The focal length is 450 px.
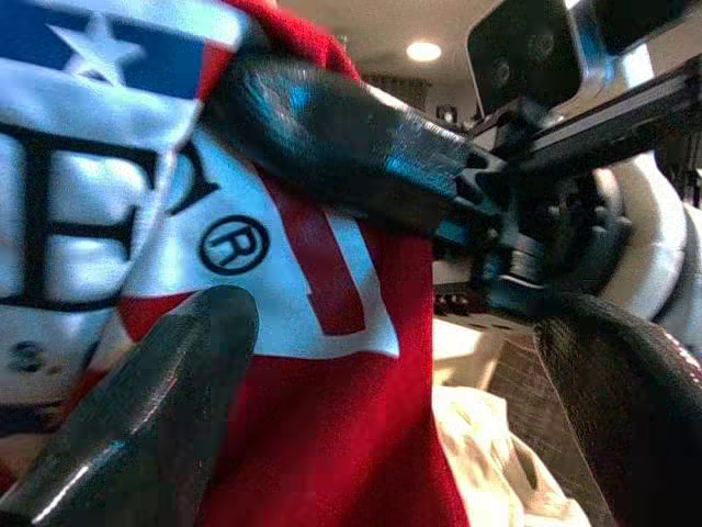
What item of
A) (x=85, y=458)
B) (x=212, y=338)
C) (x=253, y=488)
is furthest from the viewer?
(x=253, y=488)

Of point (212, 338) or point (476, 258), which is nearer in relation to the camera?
point (212, 338)

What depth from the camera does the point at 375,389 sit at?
0.364 ft

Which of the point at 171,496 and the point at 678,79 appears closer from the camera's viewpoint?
the point at 171,496

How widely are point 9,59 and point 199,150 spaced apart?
0.032m

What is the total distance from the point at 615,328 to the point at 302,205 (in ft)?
0.220

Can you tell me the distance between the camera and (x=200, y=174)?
3.62 inches

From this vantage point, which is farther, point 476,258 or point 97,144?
point 476,258

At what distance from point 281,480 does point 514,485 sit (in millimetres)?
477

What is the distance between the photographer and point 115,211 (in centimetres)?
8.5

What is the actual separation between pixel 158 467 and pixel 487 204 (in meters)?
0.086

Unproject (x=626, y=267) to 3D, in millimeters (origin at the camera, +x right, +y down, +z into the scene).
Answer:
(71, 0, 116)

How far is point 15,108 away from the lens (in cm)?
7.3

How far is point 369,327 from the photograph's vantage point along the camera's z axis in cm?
11.4

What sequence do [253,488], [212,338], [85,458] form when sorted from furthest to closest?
[253,488] > [212,338] > [85,458]

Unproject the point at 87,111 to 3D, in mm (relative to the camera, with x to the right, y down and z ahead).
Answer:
(-47, -27, 77)

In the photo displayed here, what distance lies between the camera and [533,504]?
18.32 inches

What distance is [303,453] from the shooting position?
0.339 feet

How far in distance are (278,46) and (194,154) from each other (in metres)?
0.028

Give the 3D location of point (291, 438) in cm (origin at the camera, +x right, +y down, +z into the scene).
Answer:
(-1.5, 4.1, 10.6)

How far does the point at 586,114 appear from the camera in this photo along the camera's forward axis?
105 mm

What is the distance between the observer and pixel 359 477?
0.350 ft
